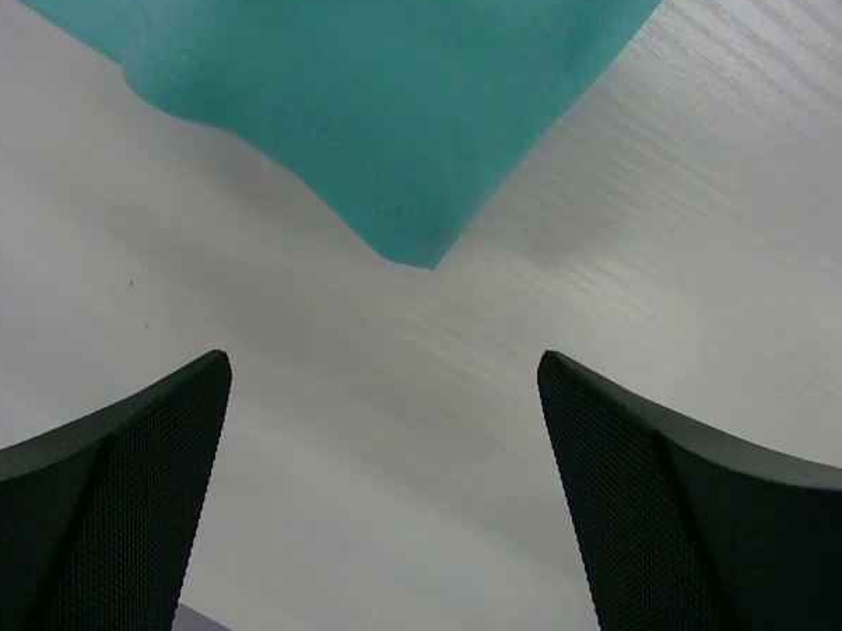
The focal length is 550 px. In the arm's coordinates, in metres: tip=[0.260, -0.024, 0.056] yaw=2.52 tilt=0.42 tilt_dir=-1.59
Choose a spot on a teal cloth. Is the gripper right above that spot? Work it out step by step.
Teal cloth: pixel (399, 81)
Going straight down, the gripper lands at: (417, 286)
Error right in the image ≈ -0.006 m
Error up in the image ≈ 0.066 m
Image right, in the arm's axes = (cos(yaw), sin(yaw)) = (cos(2.52), sin(2.52)) = (-0.813, 0.582)
Image up, in the arm's axes = (-sin(yaw), cos(yaw)) = (-0.582, -0.813)
Move = error right * image right + error up * image up = -0.006 * (-0.813, 0.582) + 0.066 * (-0.582, -0.813) = (-0.034, -0.057) m
Target = tip + move = (0.260, -0.024) + (-0.034, -0.057) = (0.226, -0.081) m
Length of the move = sqrt((-0.034)^2 + (-0.057)^2) = 0.066 m
Lined up (within 0.02 m)? 0.066 >= 0.02, so no
